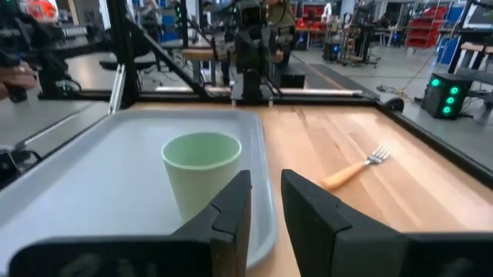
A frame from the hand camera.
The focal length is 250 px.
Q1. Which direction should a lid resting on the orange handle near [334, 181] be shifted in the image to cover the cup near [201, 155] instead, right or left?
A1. left

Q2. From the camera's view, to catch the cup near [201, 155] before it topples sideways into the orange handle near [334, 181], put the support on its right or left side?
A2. right

